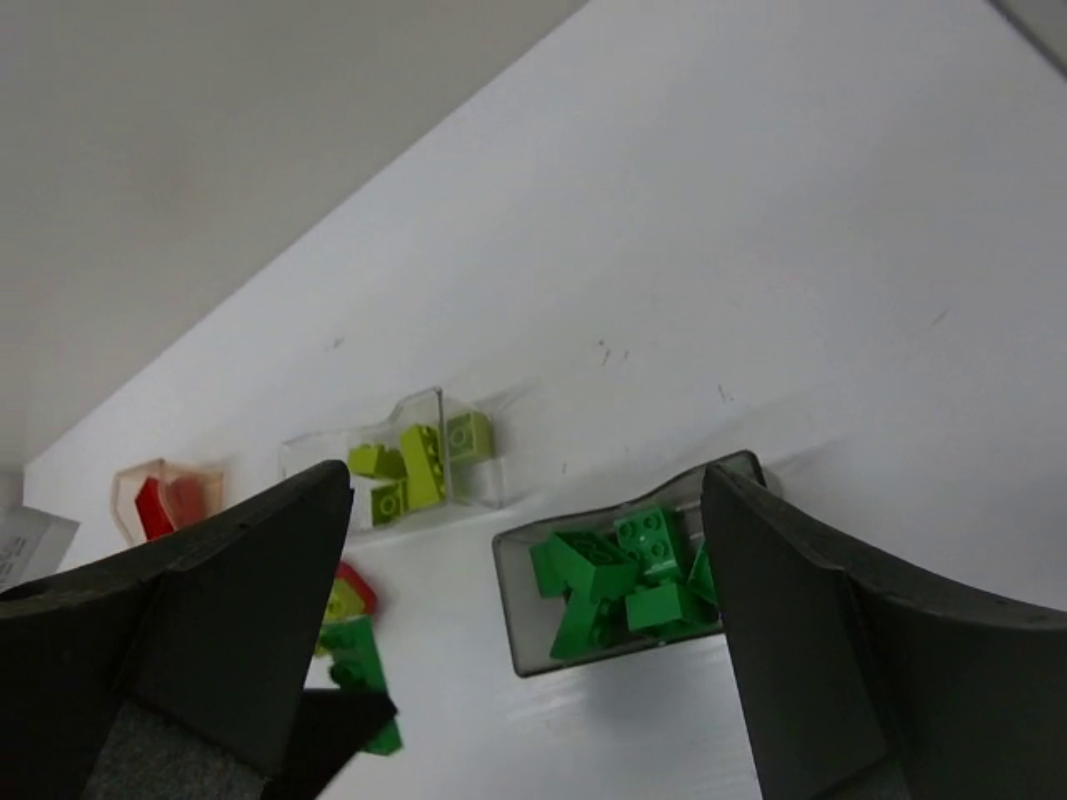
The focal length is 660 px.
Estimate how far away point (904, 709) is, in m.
0.06
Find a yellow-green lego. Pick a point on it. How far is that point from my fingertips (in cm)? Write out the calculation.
Where the fingertips would meet: pixel (522, 479), depth ≈ 14.9 cm
Yellow-green lego: pixel (420, 442), depth ≈ 46.5 cm
Forward = object depth - fingertip depth = 46.5 - 14.9 = 31.6 cm
Right of the fingertips ≈ -8.4 cm
Down from the fingertips ≈ 1.4 cm
Total distance = sqrt(forward^2 + right^2 + down^2) = sqrt(31.6^2 + (-8.4)^2 + 1.4^2) = 32.7 cm
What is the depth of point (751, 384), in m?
0.39
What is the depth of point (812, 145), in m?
0.41
